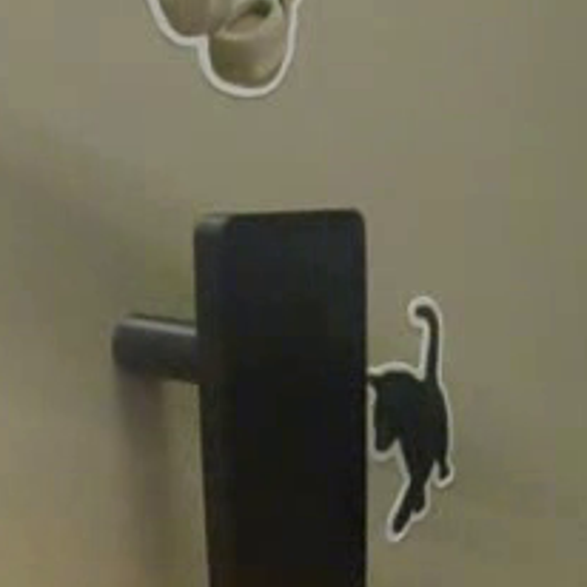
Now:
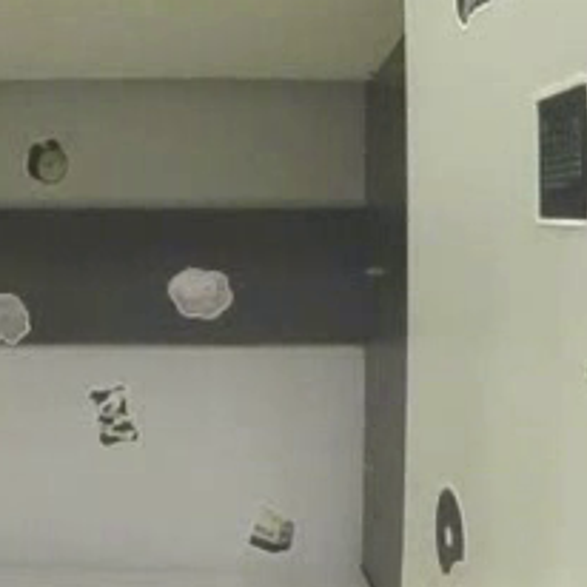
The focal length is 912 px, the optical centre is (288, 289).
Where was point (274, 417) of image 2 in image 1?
hidden
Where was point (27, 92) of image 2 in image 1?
out of view
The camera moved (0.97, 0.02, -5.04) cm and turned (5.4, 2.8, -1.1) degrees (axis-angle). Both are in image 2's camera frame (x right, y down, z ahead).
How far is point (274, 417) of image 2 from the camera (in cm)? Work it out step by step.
Match in image 1: hidden, so can't triangulate
Estimated depth: about 31.8 cm
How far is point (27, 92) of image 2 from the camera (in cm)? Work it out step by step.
Match in image 1: out of view, so can't triangulate
Estimated depth: about 30.7 cm
